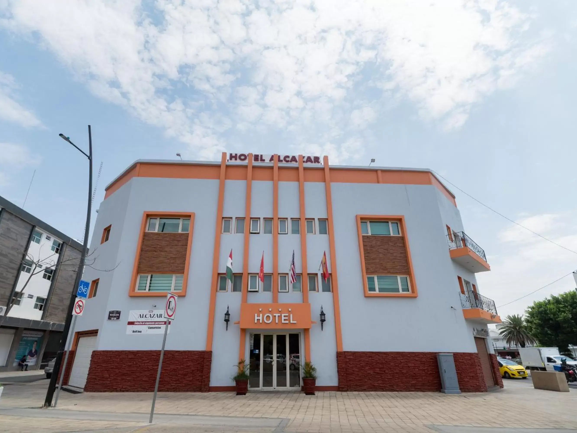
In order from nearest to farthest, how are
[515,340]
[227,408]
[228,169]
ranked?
[227,408] → [228,169] → [515,340]

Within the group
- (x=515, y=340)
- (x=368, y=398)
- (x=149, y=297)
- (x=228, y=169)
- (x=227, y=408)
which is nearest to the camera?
(x=227, y=408)

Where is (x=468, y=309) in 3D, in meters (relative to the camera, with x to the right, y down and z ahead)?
(9.81, 5.07, 17.85)

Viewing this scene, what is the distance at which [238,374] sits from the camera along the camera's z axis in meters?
15.2

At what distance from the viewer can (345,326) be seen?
54.9 ft

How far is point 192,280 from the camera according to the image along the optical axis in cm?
1708

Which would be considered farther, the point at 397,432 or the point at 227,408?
the point at 227,408

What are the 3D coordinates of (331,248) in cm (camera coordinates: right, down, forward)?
(243, 182, 1812)

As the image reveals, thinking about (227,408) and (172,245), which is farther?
(172,245)

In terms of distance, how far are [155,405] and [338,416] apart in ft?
22.4

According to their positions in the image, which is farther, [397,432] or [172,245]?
[172,245]

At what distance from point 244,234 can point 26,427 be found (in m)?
12.0

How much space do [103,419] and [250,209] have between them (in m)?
12.0

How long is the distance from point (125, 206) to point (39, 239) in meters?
21.6

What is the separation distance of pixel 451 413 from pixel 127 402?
40.1ft

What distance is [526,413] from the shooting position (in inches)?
460

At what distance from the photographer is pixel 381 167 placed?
20567 millimetres

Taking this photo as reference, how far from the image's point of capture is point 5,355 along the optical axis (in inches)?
1160

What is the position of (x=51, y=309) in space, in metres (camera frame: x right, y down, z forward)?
(-26.04, 10.20, 34.46)

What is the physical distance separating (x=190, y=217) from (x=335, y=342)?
34.7 feet

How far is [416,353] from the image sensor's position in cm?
1650

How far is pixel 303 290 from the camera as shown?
17075 mm

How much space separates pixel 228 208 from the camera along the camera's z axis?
1895 centimetres
